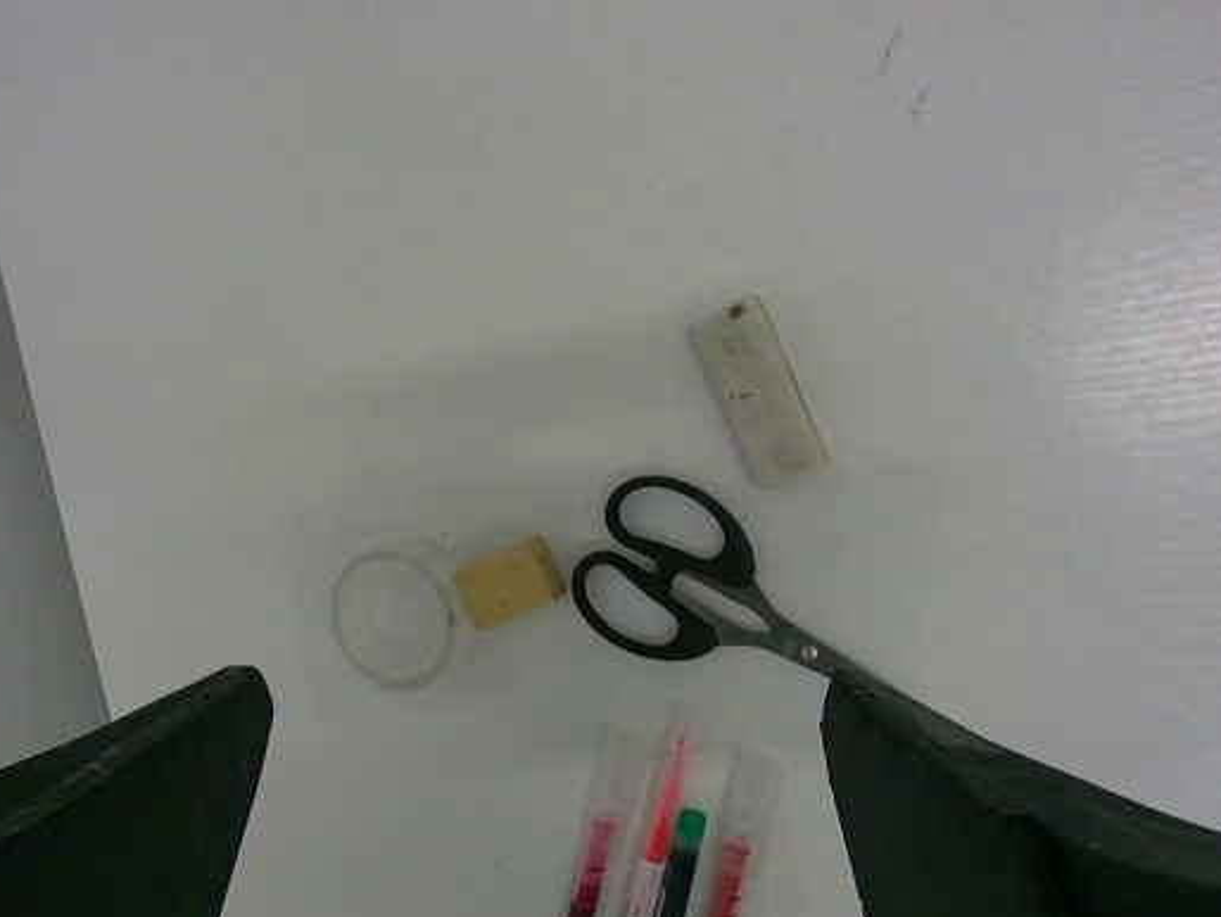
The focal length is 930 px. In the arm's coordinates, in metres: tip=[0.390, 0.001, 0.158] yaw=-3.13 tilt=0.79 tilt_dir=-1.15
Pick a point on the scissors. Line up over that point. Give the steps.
Scissors: pixel (725, 571)
Going straight down, the gripper lands at: (740, 557)
Error right in the image ≈ -0.005 m
Error up in the image ≈ -0.005 m
Image right, in the arm's axes = (cos(yaw), sin(yaw)) = (cos(-3.13), sin(-3.13)) = (-1.000, -0.012)
Image up, in the arm's axes = (-sin(yaw), cos(yaw)) = (0.012, -1.000)
Move = error right · image right + error up · image up = -0.005 · (-1.000, -0.012) + (-0.005) · (0.012, -1.000) = (0.005, 0.005) m
Goal = tip + move = (0.390, 0.001) + (0.005, 0.005) = (0.395, 0.006) m
Distance to move = √(0.005² + 0.005²) = 0.007 m
Lined up before the move (within 0.02 m)? 0.007 < 0.02, so yes
